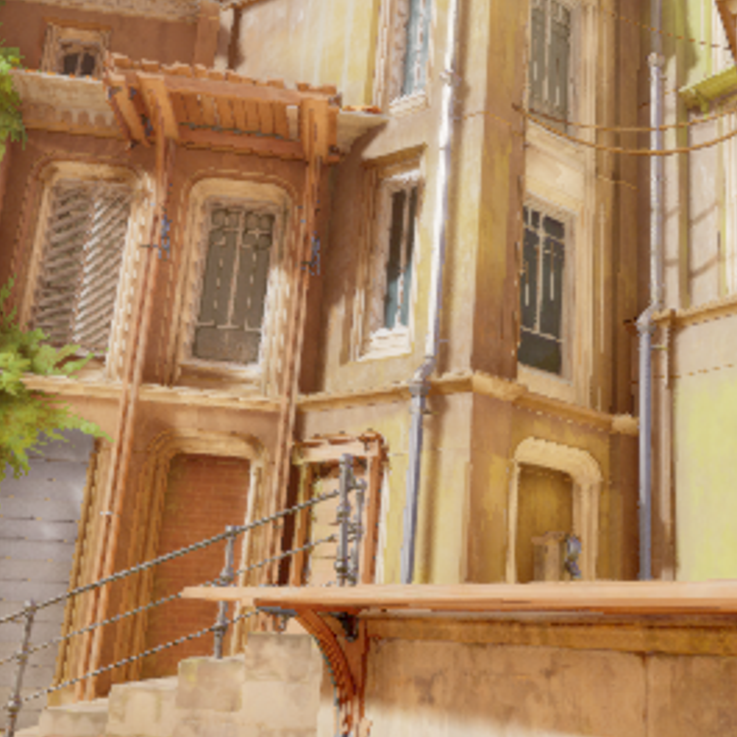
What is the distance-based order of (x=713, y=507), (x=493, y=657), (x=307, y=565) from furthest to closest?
(x=307, y=565) → (x=713, y=507) → (x=493, y=657)

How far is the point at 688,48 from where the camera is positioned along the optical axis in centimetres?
1419

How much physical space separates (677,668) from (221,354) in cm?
1078

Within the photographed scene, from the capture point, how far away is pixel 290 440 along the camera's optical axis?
12606 millimetres

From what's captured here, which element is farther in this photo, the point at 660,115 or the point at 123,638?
the point at 660,115

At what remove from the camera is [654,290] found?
12968 mm

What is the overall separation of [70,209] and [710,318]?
31.6ft

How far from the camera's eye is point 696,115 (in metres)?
13.7

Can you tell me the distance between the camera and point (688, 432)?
12.1 meters

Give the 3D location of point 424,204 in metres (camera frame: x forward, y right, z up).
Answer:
(12.82, 0.84, 2.32)

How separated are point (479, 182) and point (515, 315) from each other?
73.3 inches

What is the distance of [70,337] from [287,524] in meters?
4.14

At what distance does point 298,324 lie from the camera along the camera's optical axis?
44.0 feet

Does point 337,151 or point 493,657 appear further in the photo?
point 337,151

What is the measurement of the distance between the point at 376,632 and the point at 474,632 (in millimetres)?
827

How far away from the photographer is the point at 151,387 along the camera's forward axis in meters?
12.8

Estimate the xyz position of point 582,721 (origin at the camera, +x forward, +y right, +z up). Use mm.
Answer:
(3895, 980, -1609)

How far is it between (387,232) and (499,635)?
32.4 ft

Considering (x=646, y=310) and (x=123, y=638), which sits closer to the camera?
(x=123, y=638)

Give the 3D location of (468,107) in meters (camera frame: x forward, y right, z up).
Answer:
(12.61, 1.45, 3.64)

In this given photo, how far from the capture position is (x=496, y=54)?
41.9 feet

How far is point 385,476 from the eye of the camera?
11.8 metres

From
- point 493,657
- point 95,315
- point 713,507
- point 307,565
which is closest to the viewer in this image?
point 493,657
